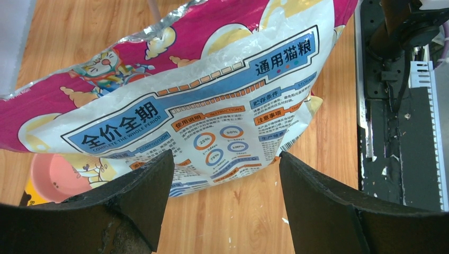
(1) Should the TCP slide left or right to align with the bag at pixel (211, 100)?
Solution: left
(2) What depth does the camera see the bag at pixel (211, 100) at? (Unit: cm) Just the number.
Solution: 19.5
